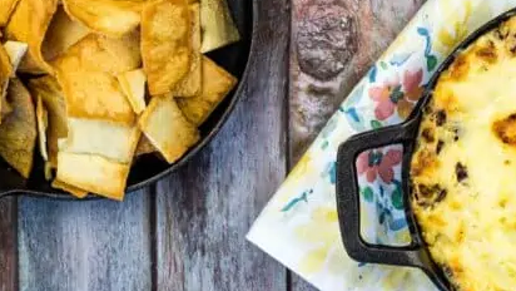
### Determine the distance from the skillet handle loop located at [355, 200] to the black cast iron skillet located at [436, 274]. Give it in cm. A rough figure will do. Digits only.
6

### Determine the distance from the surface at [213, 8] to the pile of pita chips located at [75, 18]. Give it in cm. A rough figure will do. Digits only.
8

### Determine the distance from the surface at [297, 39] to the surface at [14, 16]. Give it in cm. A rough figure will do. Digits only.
17

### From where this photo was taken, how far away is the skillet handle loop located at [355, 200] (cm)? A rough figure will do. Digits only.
78

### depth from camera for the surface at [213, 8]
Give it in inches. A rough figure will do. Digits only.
33

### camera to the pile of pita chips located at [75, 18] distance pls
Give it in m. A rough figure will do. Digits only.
0.81

